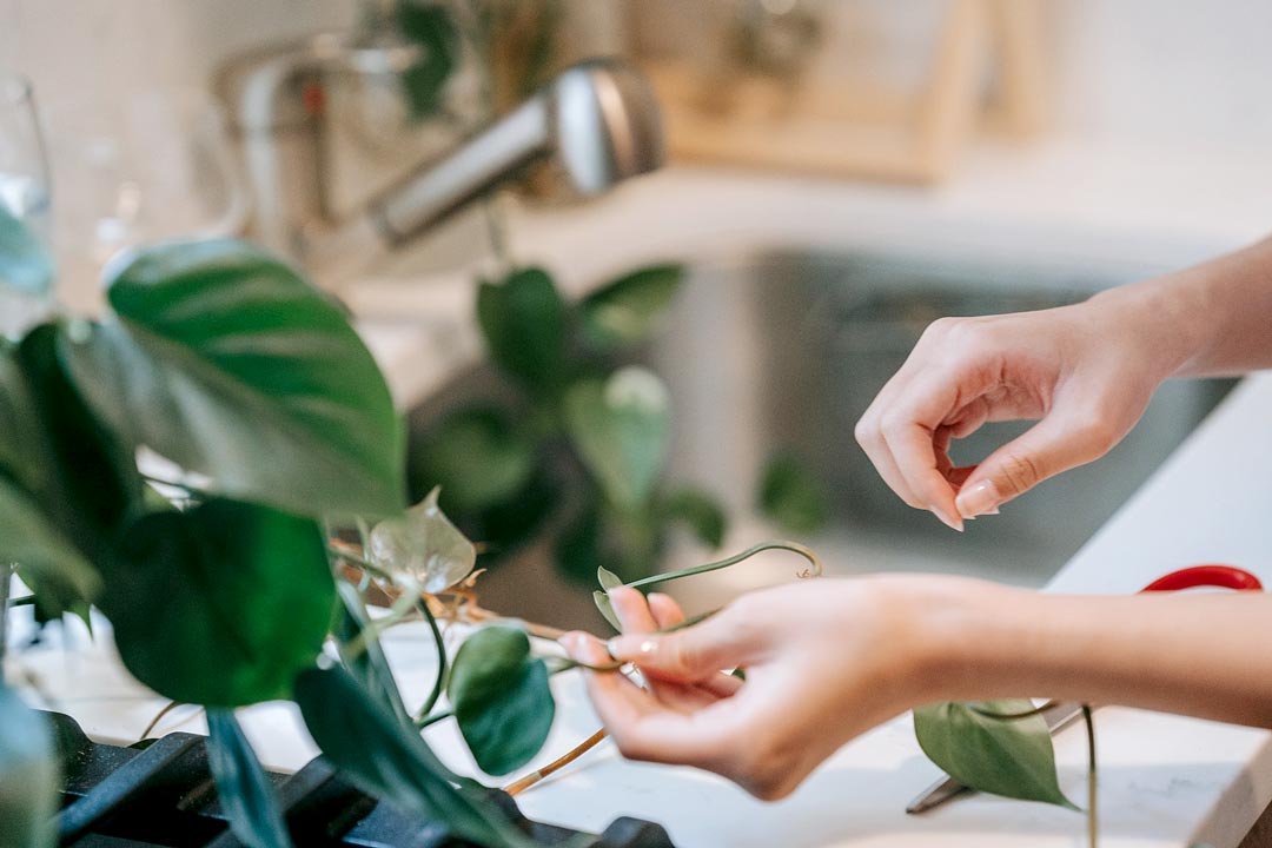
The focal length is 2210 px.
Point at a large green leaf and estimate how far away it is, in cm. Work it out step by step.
Pixel: (243, 381)
Endpoints: (111, 297), (403, 482)
Span in the image = √((403 - 111)² + (482 - 297)²) = 346 px
Real span ≈ 11.2 cm
Distance from the camera = focal length × real span / span in the image = 2210 × 11.2 / 346 = 71.5 cm
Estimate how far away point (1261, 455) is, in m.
1.20
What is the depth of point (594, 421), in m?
1.64
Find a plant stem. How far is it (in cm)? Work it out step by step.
Pixel: (734, 561)
Endpoints: (624, 584), (815, 554)
Span in the image = √((815 - 624)² + (584 - 554)²) = 193 px
Real span ≈ 7.6 cm
Distance from the camera = focal length × real span / span in the image = 2210 × 7.6 / 193 = 87.0 cm
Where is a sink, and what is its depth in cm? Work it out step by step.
Pixel: (808, 404)
Endpoints: (419, 424), (1227, 385)
Span in the image = √((1227 - 419)² + (424 - 385)²) = 809 px
Real span ≈ 67.2 cm
Distance from the camera = focal length × real span / span in the image = 2210 × 67.2 / 809 = 183.6 cm
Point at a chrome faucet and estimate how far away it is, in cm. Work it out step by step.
Pixel: (430, 192)
Endpoints: (247, 161), (658, 131)
Span in the image = √((658 - 247)² + (161 - 131)²) = 412 px
Real span ≈ 29.0 cm
Distance from the camera = focal length × real span / span in the image = 2210 × 29.0 / 412 = 155.6 cm
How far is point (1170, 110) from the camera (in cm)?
199.5
